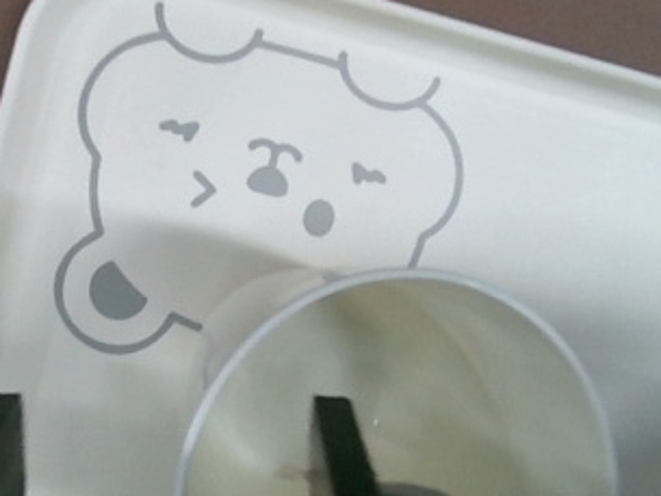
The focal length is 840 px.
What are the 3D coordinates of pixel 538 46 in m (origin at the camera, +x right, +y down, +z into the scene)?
(0.054, -0.053, 0.224)

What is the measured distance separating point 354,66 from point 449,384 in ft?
0.273

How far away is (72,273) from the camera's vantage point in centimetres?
20.3

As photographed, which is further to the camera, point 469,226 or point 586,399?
point 469,226

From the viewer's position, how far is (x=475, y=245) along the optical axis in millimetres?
230

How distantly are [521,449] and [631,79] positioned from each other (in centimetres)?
10.2

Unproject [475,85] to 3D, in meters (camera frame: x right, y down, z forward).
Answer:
(0.038, -0.043, 0.226)

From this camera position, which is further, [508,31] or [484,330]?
[508,31]

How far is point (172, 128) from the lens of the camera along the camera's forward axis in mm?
206

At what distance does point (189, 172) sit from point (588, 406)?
106mm

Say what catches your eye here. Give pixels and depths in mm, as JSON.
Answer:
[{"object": "cup", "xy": [447, 358], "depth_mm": 218}]

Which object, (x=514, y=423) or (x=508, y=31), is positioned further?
(x=508, y=31)

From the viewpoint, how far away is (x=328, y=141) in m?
0.217

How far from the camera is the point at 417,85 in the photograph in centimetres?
22.1

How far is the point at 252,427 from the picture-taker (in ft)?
0.715

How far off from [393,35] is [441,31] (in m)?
0.012

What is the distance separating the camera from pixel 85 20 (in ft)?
0.647

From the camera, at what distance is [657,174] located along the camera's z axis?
9.51 inches
